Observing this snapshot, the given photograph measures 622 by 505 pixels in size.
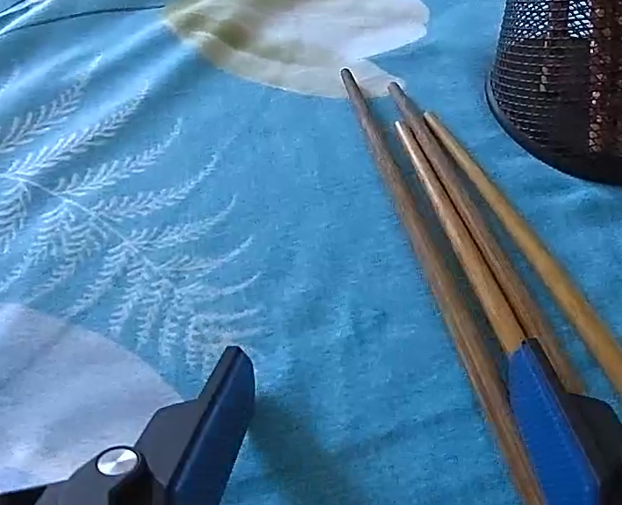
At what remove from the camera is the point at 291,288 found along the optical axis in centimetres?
14.7

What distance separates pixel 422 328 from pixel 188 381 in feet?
0.20

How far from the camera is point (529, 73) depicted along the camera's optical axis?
0.516 ft

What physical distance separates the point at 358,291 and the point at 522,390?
0.177 feet

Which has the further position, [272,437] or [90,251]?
[90,251]

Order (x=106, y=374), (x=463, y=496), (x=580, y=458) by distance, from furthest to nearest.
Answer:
(x=106, y=374) > (x=463, y=496) > (x=580, y=458)

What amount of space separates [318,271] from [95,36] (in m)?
0.16

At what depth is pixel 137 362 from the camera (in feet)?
0.45

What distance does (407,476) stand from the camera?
0.12 m

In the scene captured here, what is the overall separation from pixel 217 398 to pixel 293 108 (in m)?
0.12

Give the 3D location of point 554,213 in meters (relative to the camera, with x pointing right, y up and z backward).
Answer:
(0.076, 0.012, -0.156)

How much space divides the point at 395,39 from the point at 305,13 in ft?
0.15

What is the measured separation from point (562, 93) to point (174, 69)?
146 mm

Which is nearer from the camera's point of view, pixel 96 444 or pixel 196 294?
pixel 96 444

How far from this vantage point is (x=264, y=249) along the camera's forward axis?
15.5cm

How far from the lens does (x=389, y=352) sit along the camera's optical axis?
13.5cm

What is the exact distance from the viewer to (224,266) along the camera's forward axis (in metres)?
0.15

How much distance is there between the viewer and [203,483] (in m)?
0.09

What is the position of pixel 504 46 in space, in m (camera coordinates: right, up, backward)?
(0.065, 0.071, -0.168)

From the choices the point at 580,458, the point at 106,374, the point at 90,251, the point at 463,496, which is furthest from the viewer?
the point at 90,251

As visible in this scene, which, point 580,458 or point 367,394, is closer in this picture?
point 580,458

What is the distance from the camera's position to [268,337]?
139 mm

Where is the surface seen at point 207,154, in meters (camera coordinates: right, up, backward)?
(-0.035, 0.032, -0.177)
